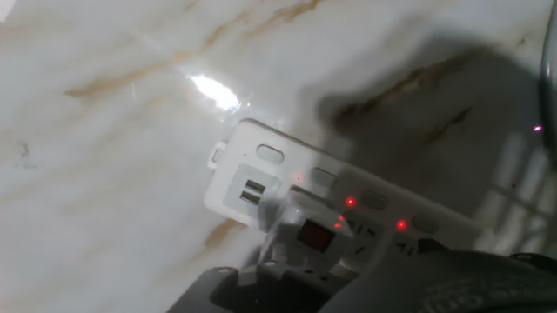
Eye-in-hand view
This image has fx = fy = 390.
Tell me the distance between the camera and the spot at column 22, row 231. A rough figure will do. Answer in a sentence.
The scene depth at the spot at column 22, row 231 is 31 centimetres.
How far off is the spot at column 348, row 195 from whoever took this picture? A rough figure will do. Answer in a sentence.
The camera is separated from the spot at column 348, row 195 by 29 centimetres.
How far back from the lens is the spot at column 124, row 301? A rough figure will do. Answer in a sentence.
Relative to the camera, the spot at column 124, row 301 sits at a depth of 32 centimetres.
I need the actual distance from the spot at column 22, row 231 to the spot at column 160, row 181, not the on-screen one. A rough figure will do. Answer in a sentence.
Measured in 3D, the distance from the spot at column 22, row 231 to the spot at column 160, row 181 is 11 centimetres.
